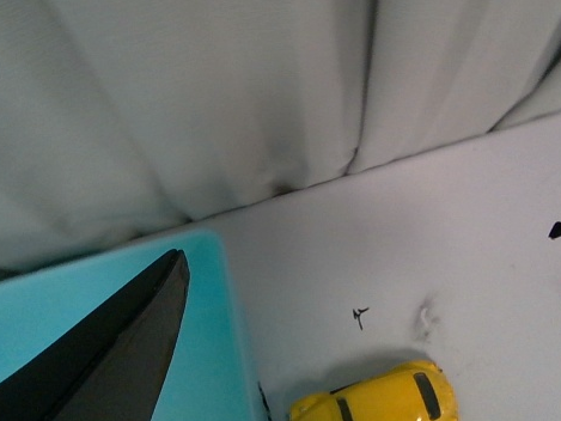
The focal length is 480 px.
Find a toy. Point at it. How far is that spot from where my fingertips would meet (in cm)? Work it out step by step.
Where the fingertips would meet: pixel (370, 253), depth ≈ 10.2 cm
Toy: pixel (407, 400), depth ≈ 27.1 cm
Ahead = object depth − fingertip depth = 27.1 − 10.2 = 16.9 cm
Right of the fingertips ≈ 3.6 cm
Down from the fingertips ≈ 12.0 cm
Straight-line distance = √(ahead² + right² + down²) = √(16.9² + 3.6² + 12.0²) = 21.0 cm
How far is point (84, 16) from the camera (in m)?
0.17
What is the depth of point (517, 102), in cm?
38.6
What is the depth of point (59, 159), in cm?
24.7
